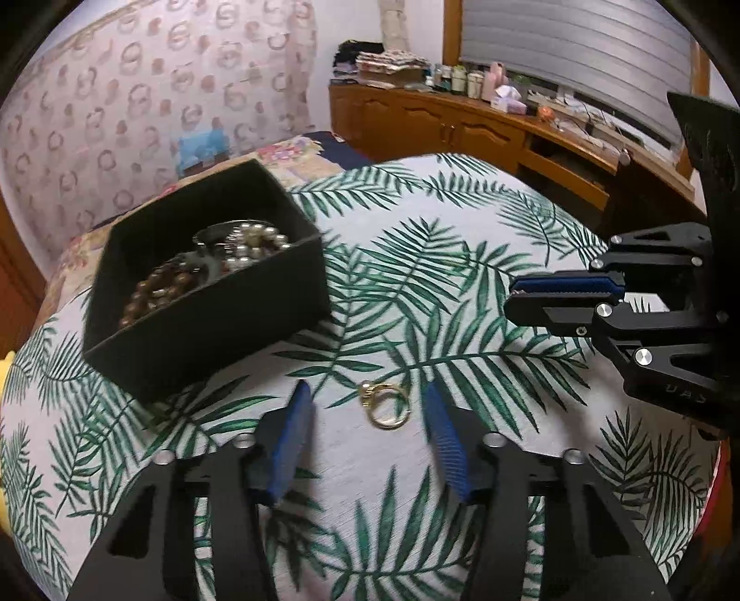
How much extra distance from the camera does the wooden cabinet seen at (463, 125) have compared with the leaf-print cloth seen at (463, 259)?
About 848mm.
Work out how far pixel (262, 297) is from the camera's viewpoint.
About 120mm.
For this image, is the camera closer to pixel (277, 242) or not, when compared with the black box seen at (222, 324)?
No.
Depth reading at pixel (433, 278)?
About 180mm.
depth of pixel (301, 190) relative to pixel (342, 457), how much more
About 139mm.
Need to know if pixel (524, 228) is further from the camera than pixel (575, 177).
No.
